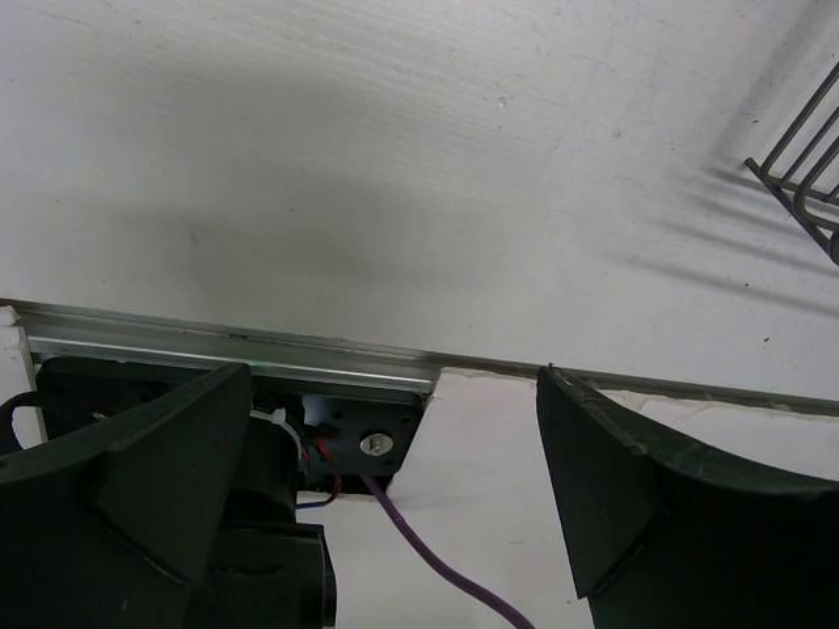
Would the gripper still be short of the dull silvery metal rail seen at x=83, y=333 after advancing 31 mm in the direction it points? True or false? true
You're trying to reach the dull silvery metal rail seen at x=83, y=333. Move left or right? Hmm, left.
